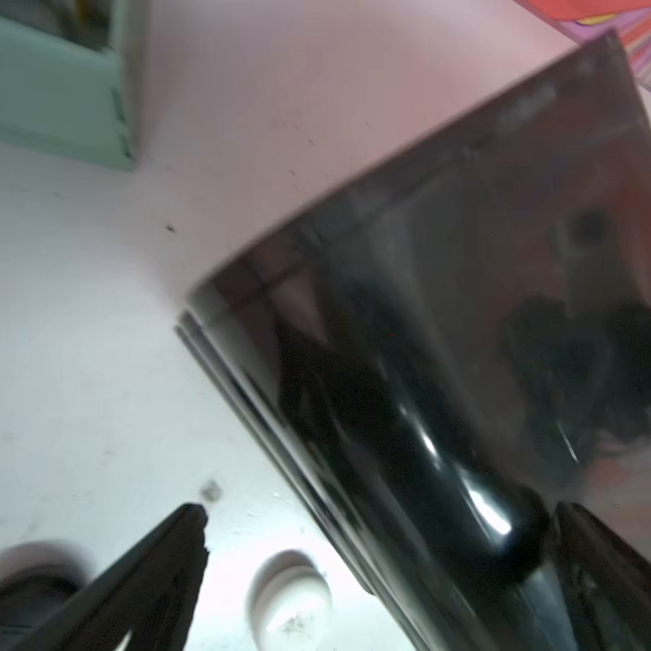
Depth aside, aligning with the white case @ 288,597 needs a move of 5.3cm to the left and 15.0cm down.
Looking down the gripper's axis, the fingertips are behind the white case @ 288,597 by 6.3cm.
